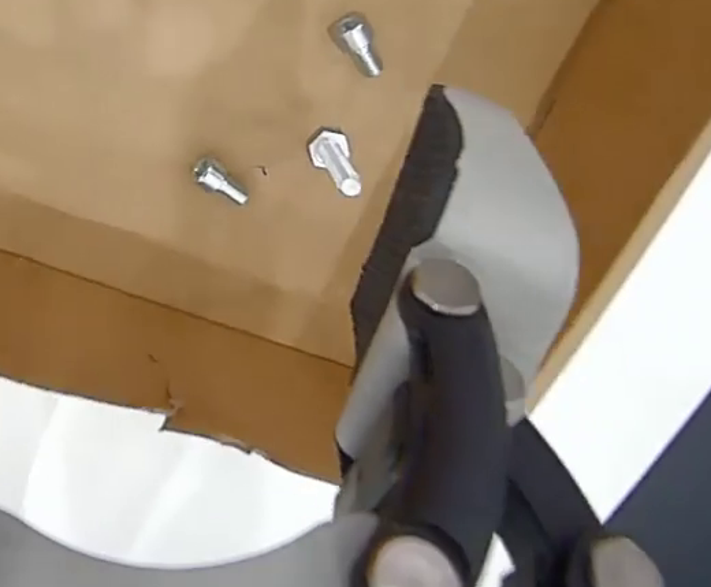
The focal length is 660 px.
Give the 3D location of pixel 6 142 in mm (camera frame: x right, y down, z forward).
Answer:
(-125, -50, 212)

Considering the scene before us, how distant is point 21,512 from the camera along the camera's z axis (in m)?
0.314

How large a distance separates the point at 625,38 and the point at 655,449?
0.206 metres

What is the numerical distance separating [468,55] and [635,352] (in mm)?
157

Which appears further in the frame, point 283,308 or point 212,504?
point 212,504

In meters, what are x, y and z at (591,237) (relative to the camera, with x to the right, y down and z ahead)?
(0.068, -0.017, 0.217)

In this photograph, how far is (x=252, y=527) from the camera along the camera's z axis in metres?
0.343

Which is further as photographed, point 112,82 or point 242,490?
point 242,490

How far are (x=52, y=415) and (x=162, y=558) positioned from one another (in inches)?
4.00

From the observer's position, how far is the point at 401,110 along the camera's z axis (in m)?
0.237

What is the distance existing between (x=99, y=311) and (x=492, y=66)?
16.6cm

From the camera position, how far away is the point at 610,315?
309 mm

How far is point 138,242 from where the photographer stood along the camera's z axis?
0.244m

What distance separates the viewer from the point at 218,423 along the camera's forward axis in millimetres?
225

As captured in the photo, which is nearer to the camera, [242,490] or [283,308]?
[283,308]

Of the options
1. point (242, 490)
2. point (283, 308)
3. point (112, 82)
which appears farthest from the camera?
point (242, 490)

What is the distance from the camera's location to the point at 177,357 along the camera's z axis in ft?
0.785

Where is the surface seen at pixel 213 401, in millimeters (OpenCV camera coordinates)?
(-50, 38, 232)

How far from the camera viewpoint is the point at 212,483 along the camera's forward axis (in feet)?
1.061

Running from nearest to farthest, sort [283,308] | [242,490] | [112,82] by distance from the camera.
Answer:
[112,82], [283,308], [242,490]

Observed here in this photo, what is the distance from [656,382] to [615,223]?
14.5 cm

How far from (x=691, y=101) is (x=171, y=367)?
0.587 ft

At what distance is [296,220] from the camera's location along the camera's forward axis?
0.252m
